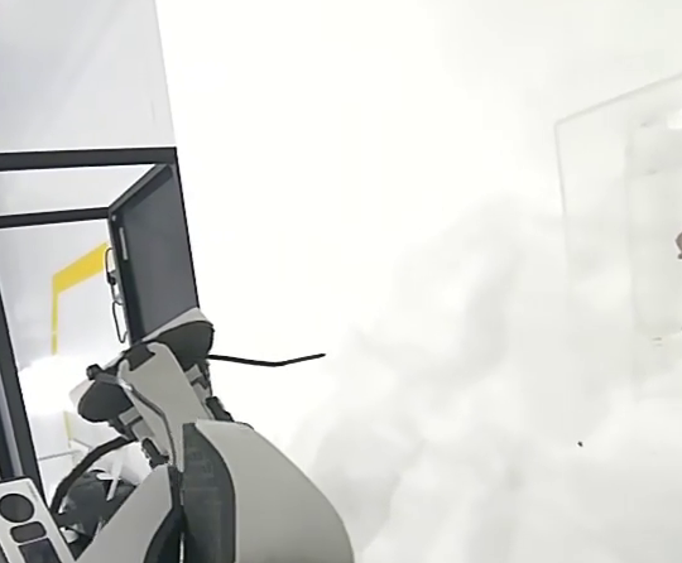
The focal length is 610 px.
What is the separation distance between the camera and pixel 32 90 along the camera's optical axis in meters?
2.531

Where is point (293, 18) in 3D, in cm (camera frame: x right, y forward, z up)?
(-3.5, 45.3, 17.7)

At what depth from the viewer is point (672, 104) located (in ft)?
0.902

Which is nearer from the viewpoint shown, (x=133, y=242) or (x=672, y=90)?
(x=672, y=90)

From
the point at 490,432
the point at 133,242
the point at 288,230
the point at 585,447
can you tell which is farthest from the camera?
the point at 133,242

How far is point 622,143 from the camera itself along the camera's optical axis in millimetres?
291

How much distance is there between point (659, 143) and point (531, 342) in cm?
10.3

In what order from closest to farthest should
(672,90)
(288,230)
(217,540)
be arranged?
(217,540) < (672,90) < (288,230)

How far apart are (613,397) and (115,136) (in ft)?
6.276

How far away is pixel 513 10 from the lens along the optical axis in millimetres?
325

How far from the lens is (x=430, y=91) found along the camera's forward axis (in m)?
0.367

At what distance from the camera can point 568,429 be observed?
31.6cm

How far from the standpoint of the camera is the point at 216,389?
59.9 centimetres

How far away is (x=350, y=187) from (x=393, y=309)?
0.279 ft

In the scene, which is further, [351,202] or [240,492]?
[351,202]

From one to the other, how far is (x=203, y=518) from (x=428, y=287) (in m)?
0.290

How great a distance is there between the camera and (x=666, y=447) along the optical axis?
0.280m

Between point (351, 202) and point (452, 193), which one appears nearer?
point (452, 193)

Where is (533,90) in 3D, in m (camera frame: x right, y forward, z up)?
(0.086, 0.321, 0.086)

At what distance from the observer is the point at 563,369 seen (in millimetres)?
317

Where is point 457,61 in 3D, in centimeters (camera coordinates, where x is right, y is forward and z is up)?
(5.7, 35.1, 11.0)

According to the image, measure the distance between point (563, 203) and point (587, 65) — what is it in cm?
5.8

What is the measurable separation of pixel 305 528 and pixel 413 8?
0.336 metres
